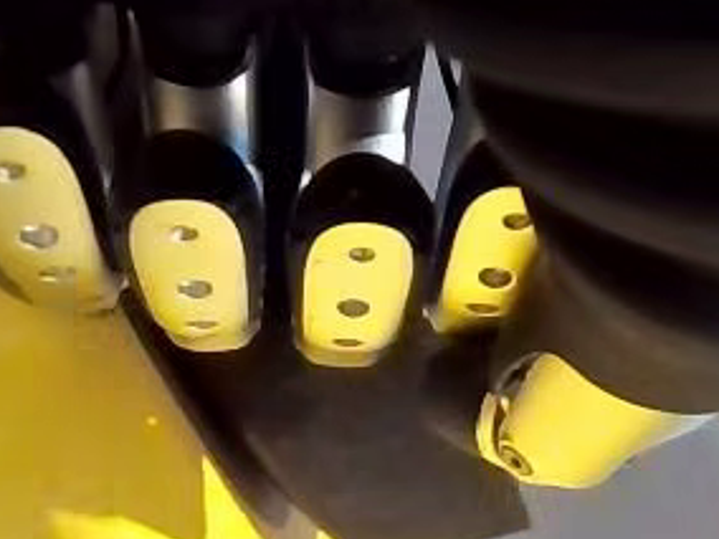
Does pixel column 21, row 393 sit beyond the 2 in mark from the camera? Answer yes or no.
yes
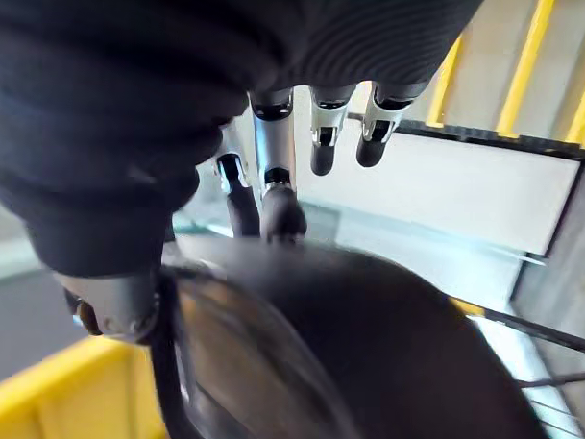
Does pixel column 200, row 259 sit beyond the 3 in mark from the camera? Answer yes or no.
no
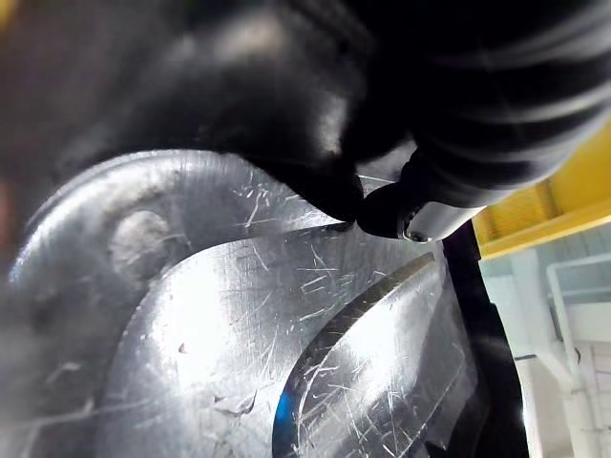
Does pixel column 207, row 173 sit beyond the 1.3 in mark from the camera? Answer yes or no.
yes
